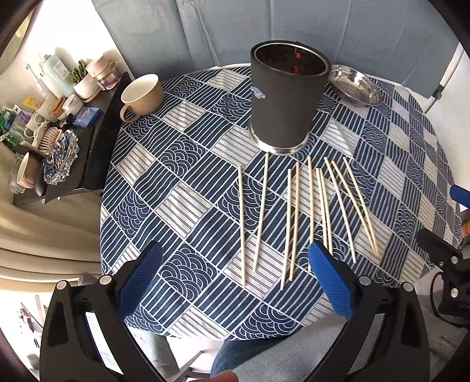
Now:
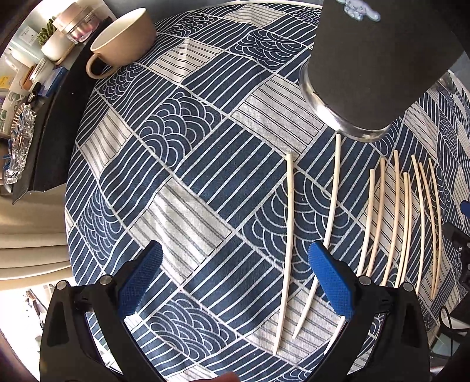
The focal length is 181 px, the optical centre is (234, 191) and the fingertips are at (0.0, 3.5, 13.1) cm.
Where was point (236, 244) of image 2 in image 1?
[214, 211]
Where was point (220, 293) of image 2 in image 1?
[206, 239]
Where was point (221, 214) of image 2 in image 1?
[206, 197]
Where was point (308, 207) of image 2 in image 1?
[250, 191]
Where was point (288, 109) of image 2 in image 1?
[240, 144]
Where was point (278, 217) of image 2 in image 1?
[235, 196]
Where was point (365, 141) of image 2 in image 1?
[285, 155]
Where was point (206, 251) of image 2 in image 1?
[199, 216]
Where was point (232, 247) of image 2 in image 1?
[212, 213]
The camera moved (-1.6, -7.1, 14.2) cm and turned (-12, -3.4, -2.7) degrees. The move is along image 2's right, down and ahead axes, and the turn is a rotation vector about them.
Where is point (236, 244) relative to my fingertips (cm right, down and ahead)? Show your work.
Same point in image 1: (214, 211)
Lens distortion: small
With the camera's turn undone = (214, 211) rotated by (12, 3.4, 2.7) degrees = (225, 172)
Shift in y = 172 − 244 = -72 px
Pixels from centre = 172 − 191 = -19 px
Depth = (focal length × move down − pixels from centre × move ahead) ÷ shift = (181 × (-7.1) − (-19) × 14.2) ÷ (-72) = (-1285.1 − (-269.8)) ÷ (-72) = -1015.3 ÷ (-72) = 14.1 cm
Right of the camera = (x − centre x) × depth ÷ focal length = (236 − 234) × 14.1 ÷ 181 = 0.2 cm
Down from the camera = (y − centre y) × depth ÷ focal length = (244 − 191) × 14.1 ÷ 181 = 4.1 cm
From the fingertips = (right, down, depth) − fingertips = (0.2, 4.1, 14.1) − (0.0, 3.5, 13.1) = (0.2, 0.6, 1.0) cm
Between the fingers? maybe
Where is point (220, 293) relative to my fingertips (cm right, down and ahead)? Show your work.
Same point in image 1: (206, 239)
Lens distortion: too large to triangulate
Estimated depth ≈ 13.7 cm
Right of the camera ≈ -1.2 cm
Down from the camera ≈ 8.8 cm
From the fingertips = (right, down, depth) − fingertips = (-1.2, 8.8, 13.7) − (0.0, 3.5, 13.1) = (-1.2, 5.3, 0.6) cm
Between the fingers? no
